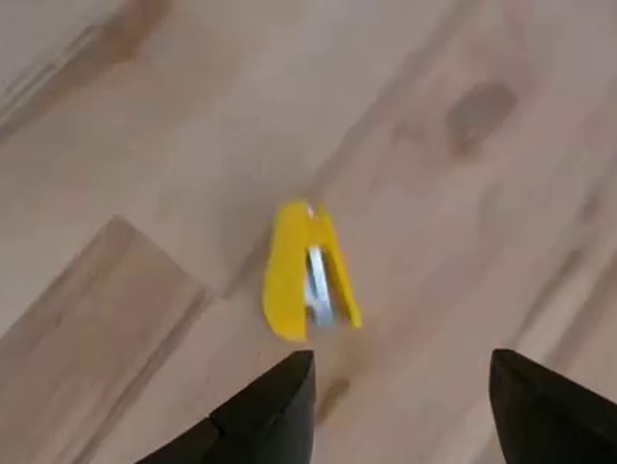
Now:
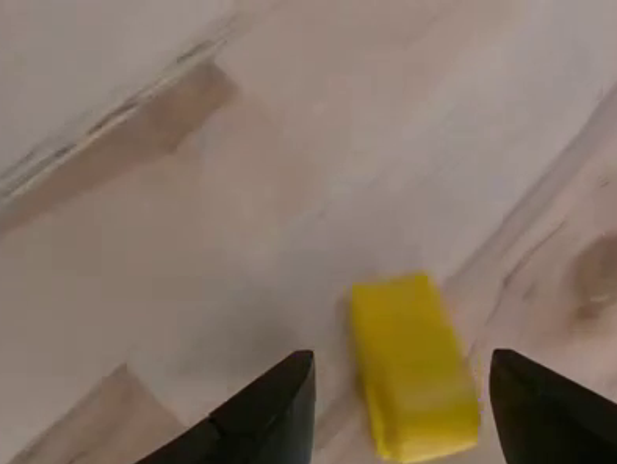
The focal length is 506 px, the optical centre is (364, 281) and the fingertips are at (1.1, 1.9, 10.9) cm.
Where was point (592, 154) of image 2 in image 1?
[462, 25]
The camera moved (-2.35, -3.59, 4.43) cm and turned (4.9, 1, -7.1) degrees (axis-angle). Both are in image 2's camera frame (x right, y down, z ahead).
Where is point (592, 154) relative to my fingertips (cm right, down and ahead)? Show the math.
Same point in image 1: (462, 25)
Lens distortion: small
With the camera's turn undone = (462, 25) rotated by (-4.9, -1, 7.1) degrees = (476, 91)
Parallax in x = 476 - 592 = -116 px
Pixels from centre = 476 - 364 = 112 px
Depth = (focal length * move right - pixels from centre * move ahead) / parallax = (506 * (-2.35) - 112 * 4.43) / (-116) = (-1189.1 - 496.16) / (-116) = -1685.26 / (-116) = 14.5 cm
Right of the camera = (x - centre x) * depth / focal length = (592 - 364) * 14.5 / 506 = 6.5 cm
Down from the camera = (y - centre y) * depth / focal length = (154 - 281) * 14.5 / 506 = -3.6 cm
From the fingertips = (right, down, depth) - fingertips = (6.5, -3.6, 14.5) - (1.1, 1.9, 10.9) = (5.4, -5.5, 3.6) cm
Would closing now pinch that exact spot? no
